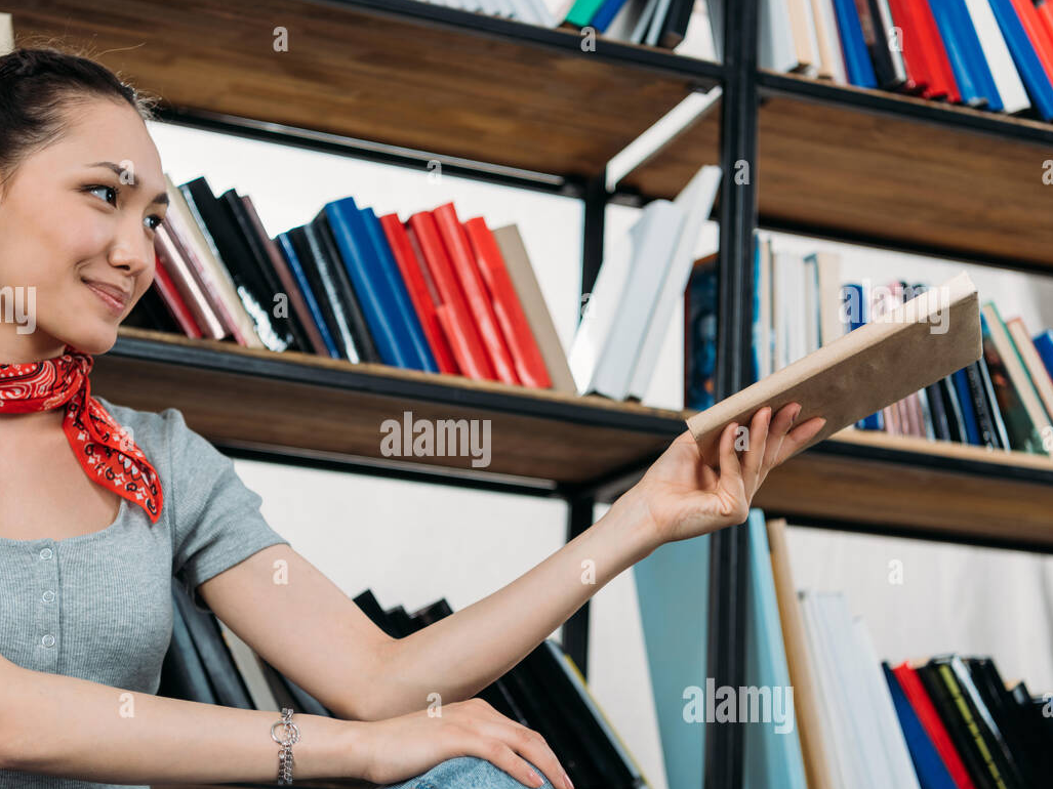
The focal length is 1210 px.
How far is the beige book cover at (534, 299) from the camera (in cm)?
161.0
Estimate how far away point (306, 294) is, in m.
1.521
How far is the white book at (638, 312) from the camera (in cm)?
160.8
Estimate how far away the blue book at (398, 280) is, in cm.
155.1
